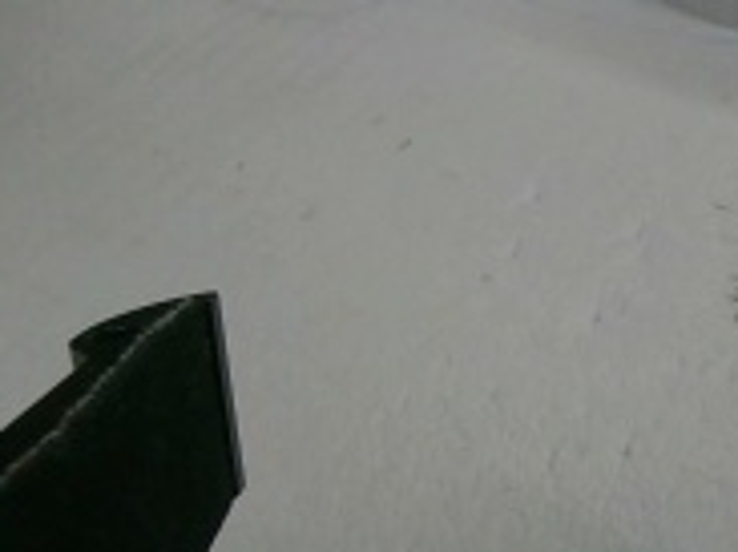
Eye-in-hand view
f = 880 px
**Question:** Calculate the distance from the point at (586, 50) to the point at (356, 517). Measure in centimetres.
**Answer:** 15.3 cm

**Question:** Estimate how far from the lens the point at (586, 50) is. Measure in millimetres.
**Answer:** 246 mm

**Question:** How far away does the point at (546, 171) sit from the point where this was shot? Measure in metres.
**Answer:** 0.213 m

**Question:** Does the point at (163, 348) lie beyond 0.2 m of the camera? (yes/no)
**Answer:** no

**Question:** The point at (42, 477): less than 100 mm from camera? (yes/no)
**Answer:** yes

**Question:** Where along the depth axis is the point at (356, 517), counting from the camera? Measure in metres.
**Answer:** 0.159 m

